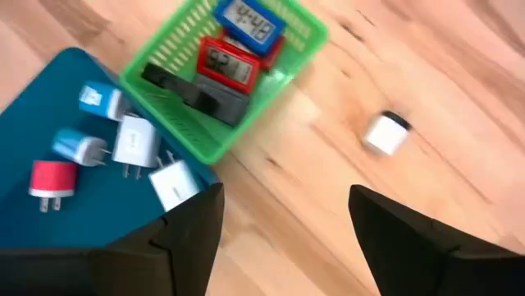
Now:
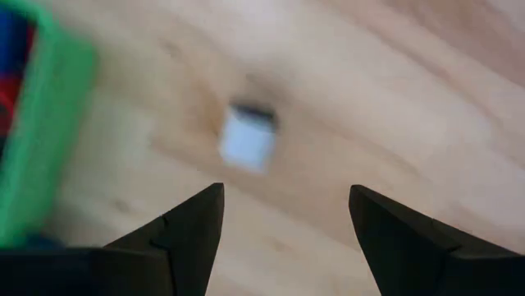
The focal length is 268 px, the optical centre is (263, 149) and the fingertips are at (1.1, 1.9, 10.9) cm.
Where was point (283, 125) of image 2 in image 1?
[411, 134]
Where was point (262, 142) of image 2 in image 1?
[398, 140]
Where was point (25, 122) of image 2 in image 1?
[279, 86]
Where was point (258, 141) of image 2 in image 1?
[397, 139]
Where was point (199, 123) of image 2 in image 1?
[349, 122]
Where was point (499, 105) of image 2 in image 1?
out of view
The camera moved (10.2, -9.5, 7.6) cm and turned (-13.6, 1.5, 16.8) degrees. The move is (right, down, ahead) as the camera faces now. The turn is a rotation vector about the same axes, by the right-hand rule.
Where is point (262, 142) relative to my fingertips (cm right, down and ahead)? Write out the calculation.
Same point in image 1: (398, 140)
Lens distortion: small
Corrected for the turn = (398, 140) rotated by (13.6, -1.5, -16.8) degrees = (378, 36)
Disparity in x = 378 - 262 = 116 px
Pixels from centre = 378 - 263 = 115 px
Depth = (focal length × move right - pixels from centre × move ahead) / disparity = (268 × 10.2 - 115 × 7.6) / 116 = (2733.6 - 874) / 116 = 1859.6 / 116 = 16.0 cm
Right of the camera = (x - centre x) × depth / focal length = (262 - 263) × 16.0 / 268 = -0.1 cm
Down from the camera = (y - centre y) × depth / focal length = (142 - 149) × 16.0 / 268 = -0.4 cm
From the fingertips = (right, down, depth) - fingertips = (-0.1, -0.4, 16.0) - (1.1, 1.9, 10.9) = (-1.2, -2.3, 5.1) cm
Between the fingers? no
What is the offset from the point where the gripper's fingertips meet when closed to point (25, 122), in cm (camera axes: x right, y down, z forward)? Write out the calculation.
Same point in image 1: (279, 86)
Lens distortion: small
Corrected for the turn = (279, 86) rotated by (13.6, -1.5, -16.8) degrees = (243, 13)
Disparity in x = 243 - 25 = 218 px
Pixels from centre = 243 - 263 = -20 px
Depth = (focal length × move right - pixels from centre × move ahead) / disparity = (268 × 10.2 - (-20) × 7.6) / 218 = (2733.6 - (-152)) / 218 = 2885.6 / 218 = 13.2 cm
Right of the camera ≈ -11.9 cm
Down from the camera ≈ -1.3 cm
From the fingertips = (right, down, depth) - fingertips = (-11.9, -1.3, 13.2) - (1.1, 1.9, 10.9) = (-13.0, -3.2, 2.3) cm
Between the fingers? no
